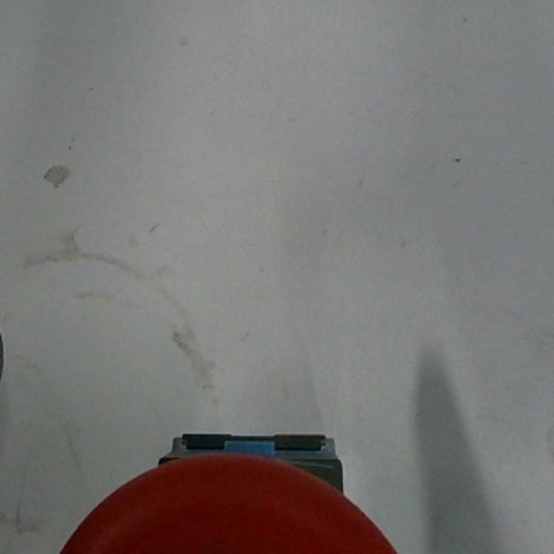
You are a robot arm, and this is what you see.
Straight-line range from the fingertips to the red button at pixel (232, 526): 3.7 cm.
